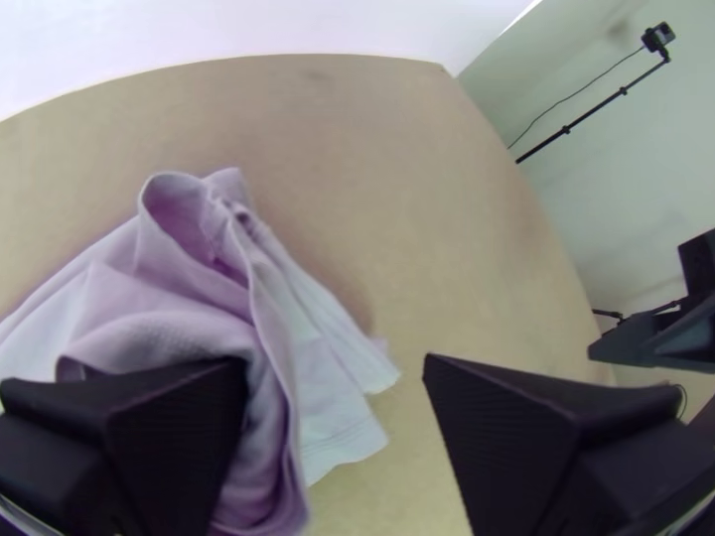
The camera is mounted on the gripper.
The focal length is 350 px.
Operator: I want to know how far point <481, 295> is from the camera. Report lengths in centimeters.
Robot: 33.3 centimeters.
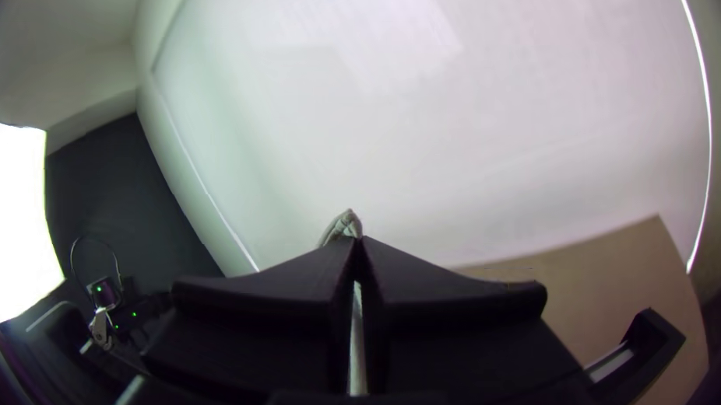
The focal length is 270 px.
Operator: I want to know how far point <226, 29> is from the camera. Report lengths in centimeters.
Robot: 65.8 centimeters.
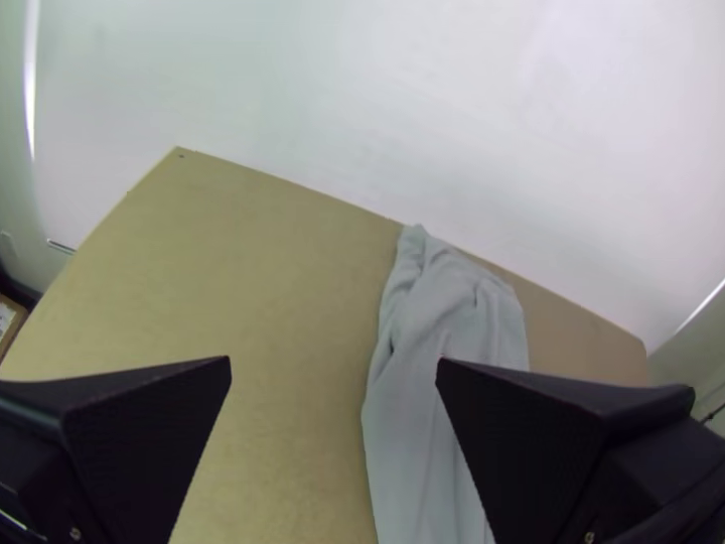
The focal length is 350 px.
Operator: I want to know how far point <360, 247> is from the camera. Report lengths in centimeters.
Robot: 49.3 centimeters.
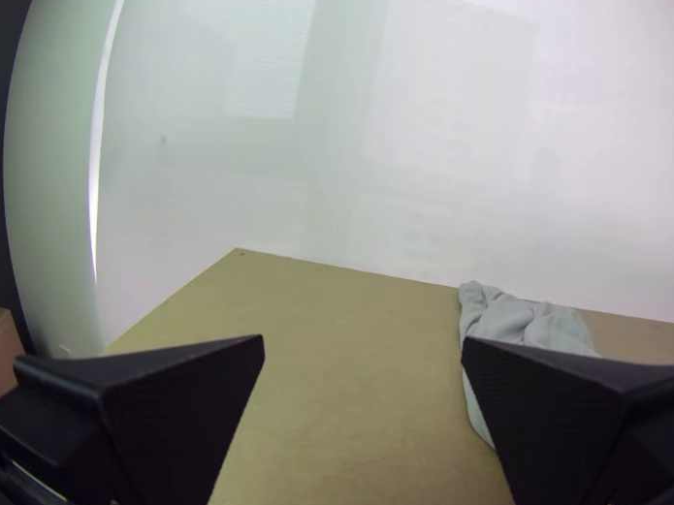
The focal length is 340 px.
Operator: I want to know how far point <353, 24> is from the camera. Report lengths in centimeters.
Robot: 47.6 centimeters.
